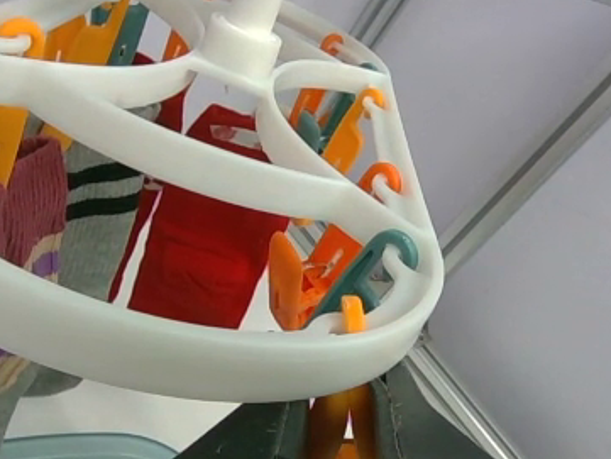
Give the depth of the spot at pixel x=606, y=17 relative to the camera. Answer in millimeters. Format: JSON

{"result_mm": 664}

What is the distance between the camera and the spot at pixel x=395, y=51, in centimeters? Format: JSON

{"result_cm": 85.3}

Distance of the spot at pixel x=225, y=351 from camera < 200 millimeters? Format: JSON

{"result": true}

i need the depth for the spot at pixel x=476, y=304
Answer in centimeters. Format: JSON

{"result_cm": 82.2}

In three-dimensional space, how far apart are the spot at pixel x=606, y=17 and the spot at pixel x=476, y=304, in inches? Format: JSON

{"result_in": 14.0}

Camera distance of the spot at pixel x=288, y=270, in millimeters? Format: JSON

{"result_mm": 180}

